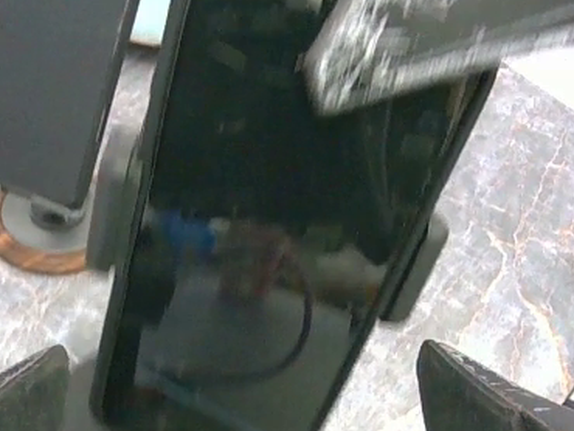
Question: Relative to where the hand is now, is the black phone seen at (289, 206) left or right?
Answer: From what I can see, right.

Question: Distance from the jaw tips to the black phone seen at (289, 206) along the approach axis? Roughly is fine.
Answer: Around 3 centimeters to go.

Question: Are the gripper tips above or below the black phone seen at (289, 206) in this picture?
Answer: In the picture, the gripper tips are below the black phone seen at (289, 206).

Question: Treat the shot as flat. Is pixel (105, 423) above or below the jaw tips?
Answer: Pixel (105, 423) appears below the jaw tips in the shot.

